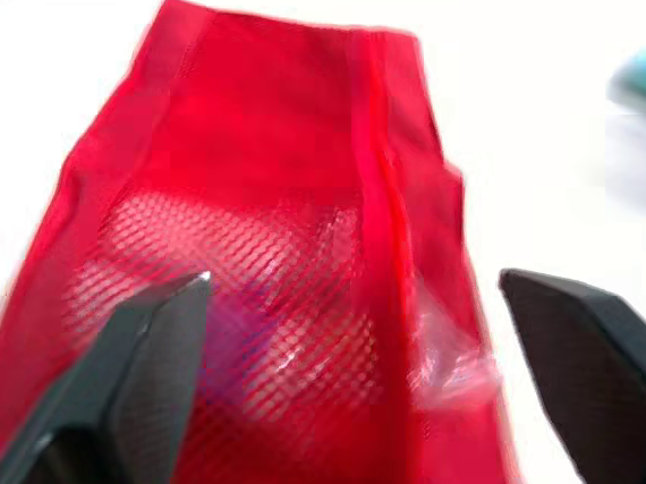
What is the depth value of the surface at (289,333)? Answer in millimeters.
123 mm
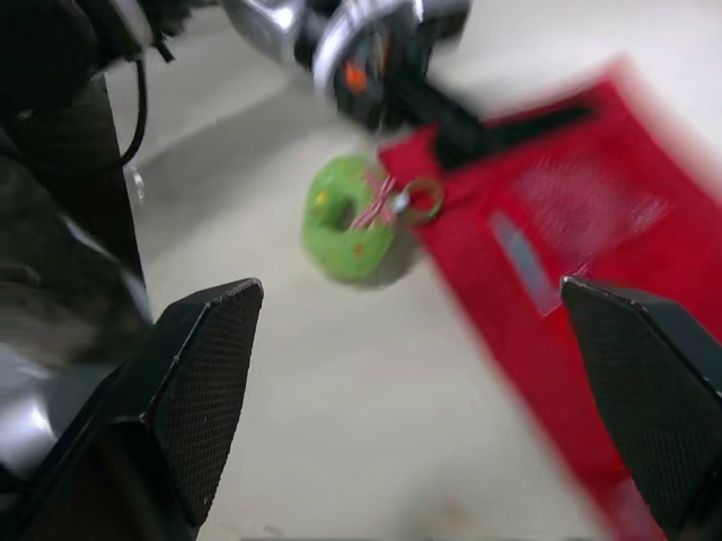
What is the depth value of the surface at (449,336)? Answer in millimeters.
227 mm
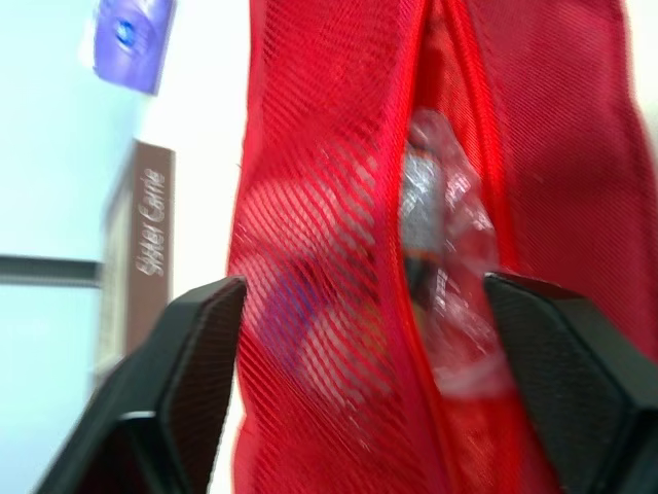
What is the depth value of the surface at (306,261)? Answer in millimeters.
128 mm
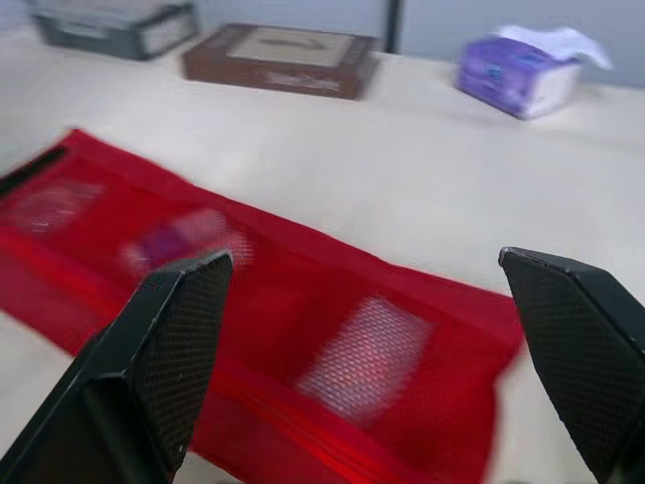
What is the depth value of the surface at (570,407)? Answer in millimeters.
73 mm
